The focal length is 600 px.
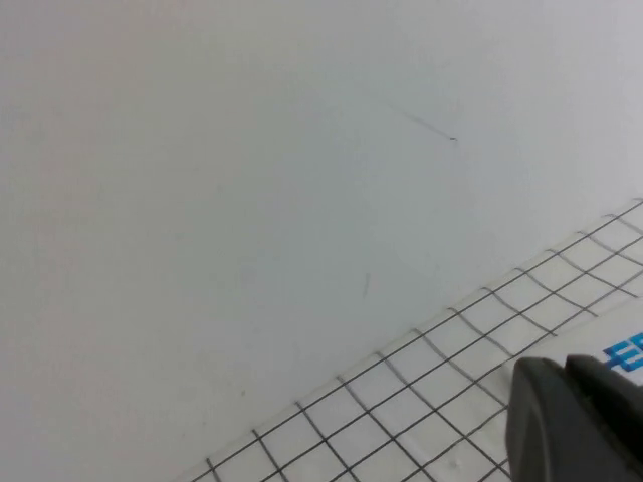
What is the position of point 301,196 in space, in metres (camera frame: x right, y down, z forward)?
(-0.013, -0.045, 0.512)

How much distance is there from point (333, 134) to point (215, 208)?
0.116 meters

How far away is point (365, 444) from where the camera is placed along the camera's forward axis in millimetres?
566

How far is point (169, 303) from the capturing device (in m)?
0.486

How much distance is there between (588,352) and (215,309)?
37.2 centimetres

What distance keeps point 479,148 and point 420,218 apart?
0.091 m

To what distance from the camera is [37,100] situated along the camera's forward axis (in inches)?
14.70

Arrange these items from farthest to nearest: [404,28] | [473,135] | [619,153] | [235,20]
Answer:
[619,153], [473,135], [404,28], [235,20]

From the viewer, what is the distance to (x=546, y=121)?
64.2 cm

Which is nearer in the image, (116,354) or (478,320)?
(116,354)

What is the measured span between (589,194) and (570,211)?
1.31 inches

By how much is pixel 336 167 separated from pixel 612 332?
0.342 meters

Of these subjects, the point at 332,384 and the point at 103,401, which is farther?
the point at 332,384

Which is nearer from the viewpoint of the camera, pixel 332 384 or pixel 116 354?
pixel 116 354

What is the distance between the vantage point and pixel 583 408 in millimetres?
90

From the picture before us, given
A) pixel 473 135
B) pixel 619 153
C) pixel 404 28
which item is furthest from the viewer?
pixel 619 153

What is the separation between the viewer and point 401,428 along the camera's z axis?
57.4 cm

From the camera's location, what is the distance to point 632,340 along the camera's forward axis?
1.999ft

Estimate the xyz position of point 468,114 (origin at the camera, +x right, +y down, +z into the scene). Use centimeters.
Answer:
(14.3, -12.7, 57.6)

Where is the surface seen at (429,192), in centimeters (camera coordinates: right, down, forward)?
(10.9, -5.6, 59.3)

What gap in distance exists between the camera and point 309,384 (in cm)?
61.4

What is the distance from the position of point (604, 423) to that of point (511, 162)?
0.588 meters

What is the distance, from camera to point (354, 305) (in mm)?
603
